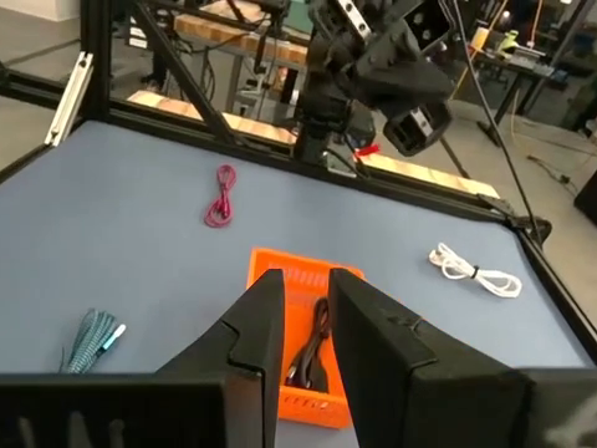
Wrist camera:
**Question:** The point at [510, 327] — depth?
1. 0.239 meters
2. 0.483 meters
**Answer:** 2

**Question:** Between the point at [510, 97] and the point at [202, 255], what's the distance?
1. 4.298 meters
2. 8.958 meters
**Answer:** 1

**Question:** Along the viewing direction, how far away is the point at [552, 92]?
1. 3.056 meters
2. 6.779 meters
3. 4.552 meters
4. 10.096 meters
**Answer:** 3

